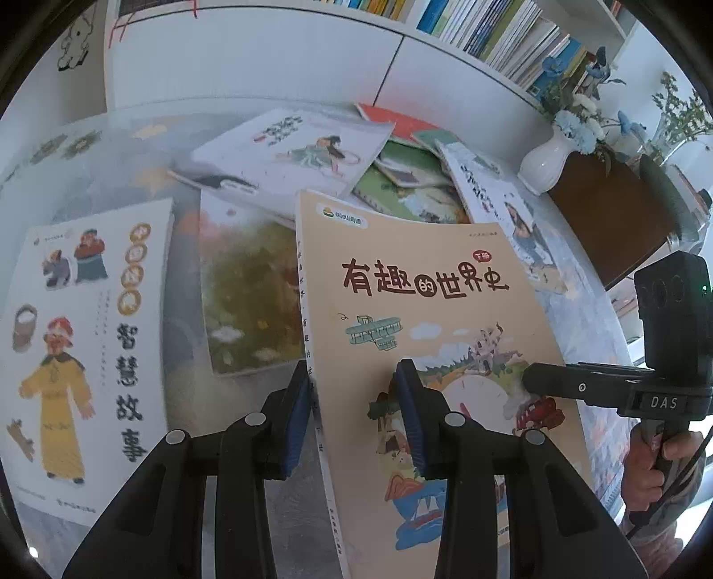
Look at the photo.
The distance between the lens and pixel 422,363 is 0.14 meters.
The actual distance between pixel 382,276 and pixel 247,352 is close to 0.09 meters.
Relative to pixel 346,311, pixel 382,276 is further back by 0.02 meters.
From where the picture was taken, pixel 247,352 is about 0.15 meters away.
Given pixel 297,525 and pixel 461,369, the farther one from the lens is pixel 461,369.
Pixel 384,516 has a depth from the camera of 0.09 meters.
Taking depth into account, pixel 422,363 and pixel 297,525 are 0.11 meters apart.
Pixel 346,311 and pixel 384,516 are 0.11 meters apart.
